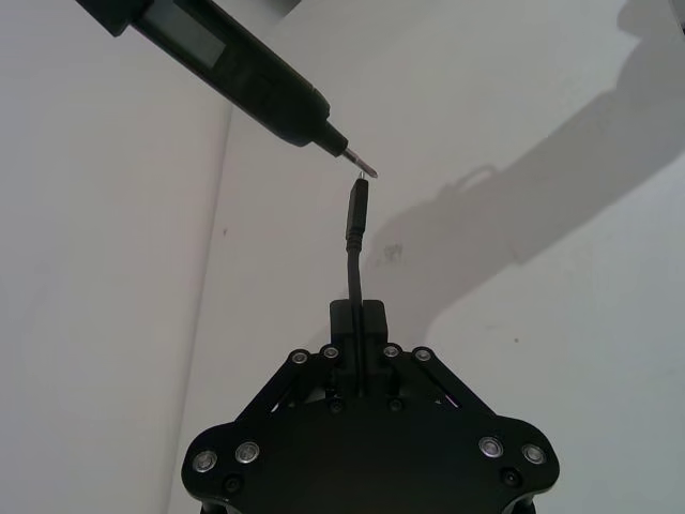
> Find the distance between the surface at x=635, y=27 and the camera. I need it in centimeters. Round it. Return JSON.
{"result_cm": 28}
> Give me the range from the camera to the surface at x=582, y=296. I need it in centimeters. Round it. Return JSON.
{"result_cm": 25}
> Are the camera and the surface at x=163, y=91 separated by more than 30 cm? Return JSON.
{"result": true}
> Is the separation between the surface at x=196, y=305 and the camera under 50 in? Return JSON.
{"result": true}
